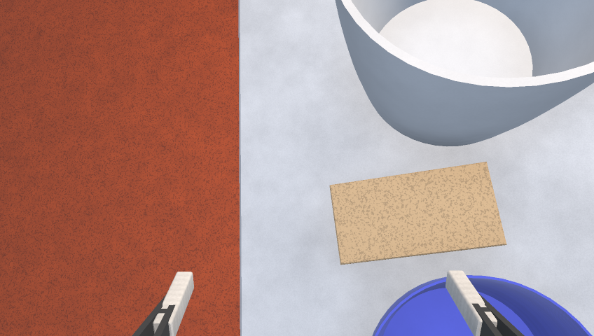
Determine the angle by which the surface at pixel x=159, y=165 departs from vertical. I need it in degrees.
Roughly 90°
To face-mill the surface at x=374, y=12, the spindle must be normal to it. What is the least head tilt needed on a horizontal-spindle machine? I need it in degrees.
Roughly 9°
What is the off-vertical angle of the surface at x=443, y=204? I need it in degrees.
Roughly 90°
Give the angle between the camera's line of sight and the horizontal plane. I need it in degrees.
Roughly 73°
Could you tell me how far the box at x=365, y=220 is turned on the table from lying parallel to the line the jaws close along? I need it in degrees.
Roughly 6°
